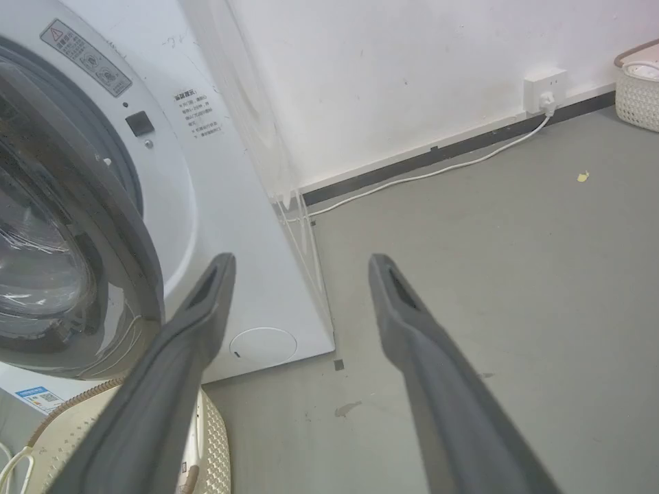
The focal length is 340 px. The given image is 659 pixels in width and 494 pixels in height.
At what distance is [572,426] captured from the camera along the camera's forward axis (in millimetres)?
467

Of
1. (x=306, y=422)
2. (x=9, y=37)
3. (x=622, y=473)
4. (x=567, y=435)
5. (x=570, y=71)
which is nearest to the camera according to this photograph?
(x=9, y=37)

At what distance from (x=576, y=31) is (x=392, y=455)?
3.437 feet

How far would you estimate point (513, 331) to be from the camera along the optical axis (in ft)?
1.925

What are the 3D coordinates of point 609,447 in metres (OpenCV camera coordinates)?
(0.350, 0.251, 0.440)

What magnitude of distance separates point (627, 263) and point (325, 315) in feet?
1.746

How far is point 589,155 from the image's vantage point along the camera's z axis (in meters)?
0.861

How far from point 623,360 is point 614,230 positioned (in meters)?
0.283

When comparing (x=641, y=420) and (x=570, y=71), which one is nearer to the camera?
(x=641, y=420)

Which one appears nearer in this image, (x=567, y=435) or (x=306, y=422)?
(x=567, y=435)

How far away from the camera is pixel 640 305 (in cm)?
56.2

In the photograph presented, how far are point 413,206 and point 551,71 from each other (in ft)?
1.628

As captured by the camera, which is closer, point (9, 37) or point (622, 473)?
point (9, 37)

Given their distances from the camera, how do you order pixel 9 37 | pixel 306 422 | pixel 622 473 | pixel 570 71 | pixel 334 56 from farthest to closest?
pixel 570 71 → pixel 334 56 → pixel 306 422 → pixel 622 473 → pixel 9 37

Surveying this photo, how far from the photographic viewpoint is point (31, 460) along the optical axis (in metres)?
0.447

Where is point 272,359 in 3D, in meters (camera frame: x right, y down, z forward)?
(-0.102, 0.199, 0.593)

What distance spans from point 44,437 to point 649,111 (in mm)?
1421

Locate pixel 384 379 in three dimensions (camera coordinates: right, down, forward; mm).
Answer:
(90, 222, 579)

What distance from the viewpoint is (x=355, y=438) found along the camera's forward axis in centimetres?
52.0

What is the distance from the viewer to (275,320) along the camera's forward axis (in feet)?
1.731

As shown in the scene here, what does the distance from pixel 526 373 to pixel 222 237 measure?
1.607ft

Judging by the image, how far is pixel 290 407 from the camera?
22.78 inches

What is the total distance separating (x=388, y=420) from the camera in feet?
1.731
